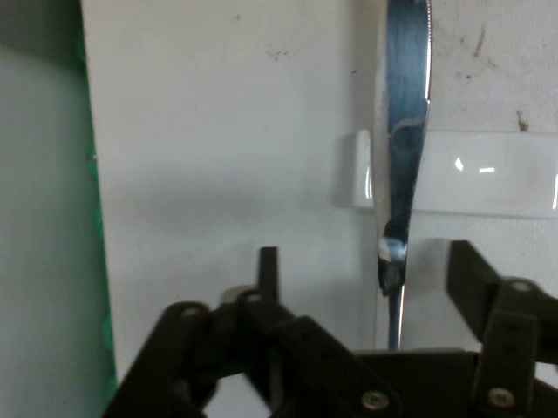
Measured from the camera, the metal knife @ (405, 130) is 8 in away.
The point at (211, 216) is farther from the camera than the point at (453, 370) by 5 in.
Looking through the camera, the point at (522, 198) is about 8 in away.
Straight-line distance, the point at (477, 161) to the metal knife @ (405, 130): 1 in.
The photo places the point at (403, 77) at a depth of 8 in.
